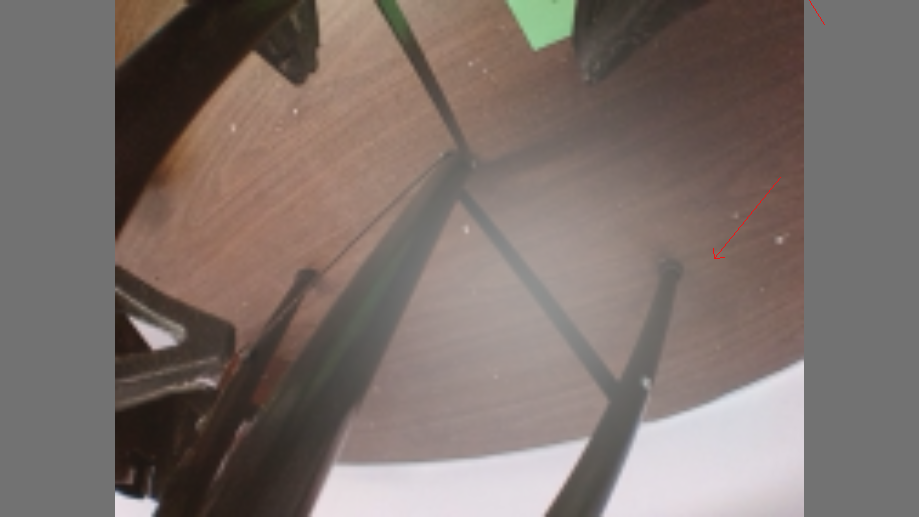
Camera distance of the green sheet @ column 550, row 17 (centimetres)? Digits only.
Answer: 17.5
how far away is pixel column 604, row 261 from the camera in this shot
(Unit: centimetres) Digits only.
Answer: 24.5
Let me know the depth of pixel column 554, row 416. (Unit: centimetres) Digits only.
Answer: 34.1
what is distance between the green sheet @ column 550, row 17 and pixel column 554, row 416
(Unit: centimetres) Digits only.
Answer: 35.4
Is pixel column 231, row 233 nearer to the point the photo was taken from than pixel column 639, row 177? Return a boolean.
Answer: false
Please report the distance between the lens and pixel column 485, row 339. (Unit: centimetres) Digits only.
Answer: 30.4
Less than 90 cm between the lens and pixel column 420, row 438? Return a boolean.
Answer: true
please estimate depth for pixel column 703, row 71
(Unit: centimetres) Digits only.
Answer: 16.7
